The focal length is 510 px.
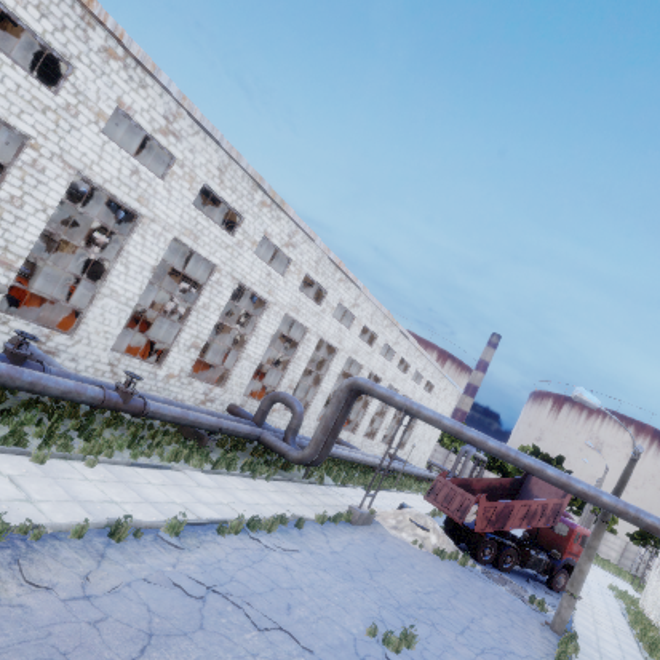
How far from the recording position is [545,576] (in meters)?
29.6

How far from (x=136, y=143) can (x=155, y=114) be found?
11.0m

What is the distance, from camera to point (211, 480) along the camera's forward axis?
54.6 feet

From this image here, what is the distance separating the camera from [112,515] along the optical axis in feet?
35.4

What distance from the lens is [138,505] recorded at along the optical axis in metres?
11.9

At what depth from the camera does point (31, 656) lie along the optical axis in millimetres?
6155

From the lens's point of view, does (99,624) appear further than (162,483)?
No

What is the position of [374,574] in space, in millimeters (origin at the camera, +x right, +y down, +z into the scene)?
(1370, 7304, 15086)

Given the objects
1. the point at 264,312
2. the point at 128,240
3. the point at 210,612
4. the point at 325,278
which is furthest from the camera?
the point at 325,278

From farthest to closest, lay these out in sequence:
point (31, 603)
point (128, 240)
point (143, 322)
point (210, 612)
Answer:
point (143, 322)
point (128, 240)
point (210, 612)
point (31, 603)

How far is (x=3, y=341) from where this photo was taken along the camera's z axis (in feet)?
56.2

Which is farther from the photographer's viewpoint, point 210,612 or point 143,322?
point 143,322

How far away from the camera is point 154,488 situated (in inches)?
531

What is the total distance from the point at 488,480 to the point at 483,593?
8.97 m

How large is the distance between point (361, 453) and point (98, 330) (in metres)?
21.3

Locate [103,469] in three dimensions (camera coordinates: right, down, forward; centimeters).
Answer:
(-565, 350, 1312)

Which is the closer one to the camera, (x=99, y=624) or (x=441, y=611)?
(x=99, y=624)

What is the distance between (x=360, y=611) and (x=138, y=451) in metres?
7.60

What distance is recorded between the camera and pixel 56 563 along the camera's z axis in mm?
8226

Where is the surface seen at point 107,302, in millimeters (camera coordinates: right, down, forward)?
(-8236, -1002, 19634)

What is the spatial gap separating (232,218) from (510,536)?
23.5 meters

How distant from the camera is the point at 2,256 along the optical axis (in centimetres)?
1622

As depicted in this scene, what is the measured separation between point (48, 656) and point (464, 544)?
25.0 m
